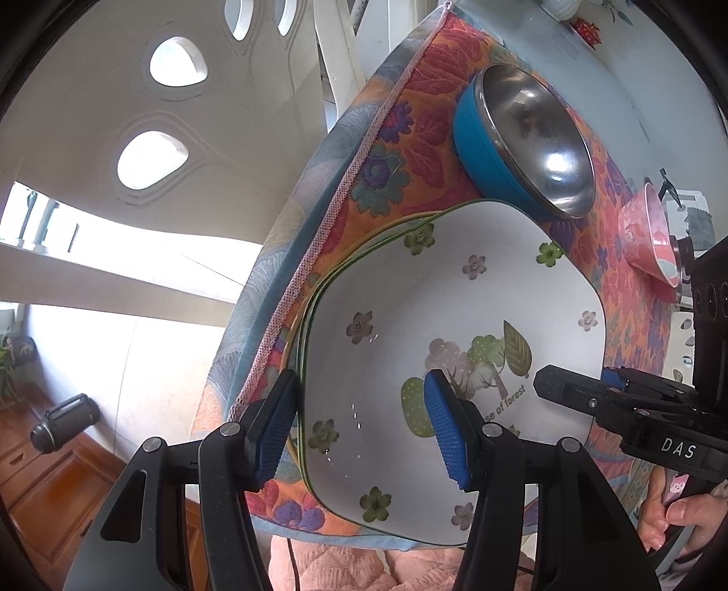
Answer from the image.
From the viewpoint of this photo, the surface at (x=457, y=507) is 11 cm away.
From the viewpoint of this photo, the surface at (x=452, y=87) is 17 cm away.
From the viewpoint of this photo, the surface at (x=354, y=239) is 15 cm away.
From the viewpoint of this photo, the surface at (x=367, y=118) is 16 cm away.
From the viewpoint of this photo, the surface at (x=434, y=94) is 17 cm away.
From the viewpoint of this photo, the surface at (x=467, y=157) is 15 cm away.
